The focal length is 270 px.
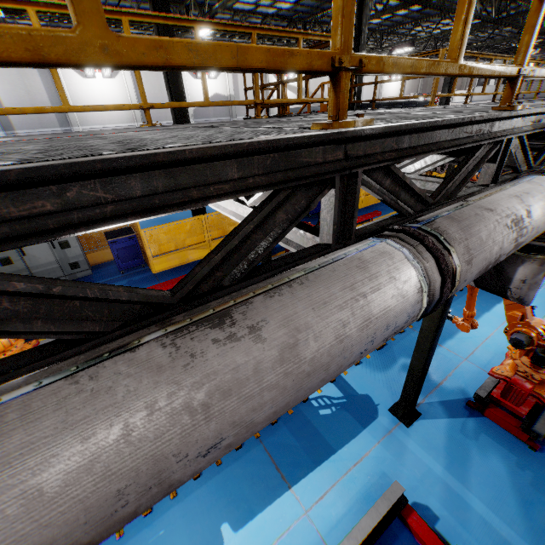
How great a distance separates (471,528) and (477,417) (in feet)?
5.20

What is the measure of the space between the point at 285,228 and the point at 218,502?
3.92m

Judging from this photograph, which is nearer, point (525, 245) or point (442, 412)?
point (525, 245)

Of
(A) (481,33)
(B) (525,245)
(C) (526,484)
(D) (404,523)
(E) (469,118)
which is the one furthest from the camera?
(A) (481,33)

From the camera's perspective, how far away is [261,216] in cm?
124

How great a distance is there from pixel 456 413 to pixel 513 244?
3.84m

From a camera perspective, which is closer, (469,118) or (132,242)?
(469,118)

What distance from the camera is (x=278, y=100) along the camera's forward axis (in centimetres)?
524

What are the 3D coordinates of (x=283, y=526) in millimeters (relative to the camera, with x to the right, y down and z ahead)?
(138, 3050, 3270)

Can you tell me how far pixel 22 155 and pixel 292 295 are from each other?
43.1 inches

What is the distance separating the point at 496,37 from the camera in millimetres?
25281

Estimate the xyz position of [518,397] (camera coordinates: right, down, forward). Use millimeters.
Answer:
(3515, 1785, 3898)

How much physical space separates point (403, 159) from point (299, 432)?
409cm

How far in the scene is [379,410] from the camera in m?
4.45

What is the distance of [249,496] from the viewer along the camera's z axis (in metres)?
3.54

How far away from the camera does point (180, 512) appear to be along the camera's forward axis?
3439 mm

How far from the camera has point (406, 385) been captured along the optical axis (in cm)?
404

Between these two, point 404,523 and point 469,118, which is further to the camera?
point 404,523

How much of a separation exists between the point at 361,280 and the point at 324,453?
152 inches

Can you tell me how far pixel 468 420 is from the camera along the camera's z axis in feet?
13.9

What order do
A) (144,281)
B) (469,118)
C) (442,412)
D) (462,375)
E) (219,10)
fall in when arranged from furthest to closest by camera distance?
(219,10), (144,281), (462,375), (442,412), (469,118)

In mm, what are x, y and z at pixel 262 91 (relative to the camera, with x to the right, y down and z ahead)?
(-288, -5323, 8016)

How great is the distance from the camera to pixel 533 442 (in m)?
3.87
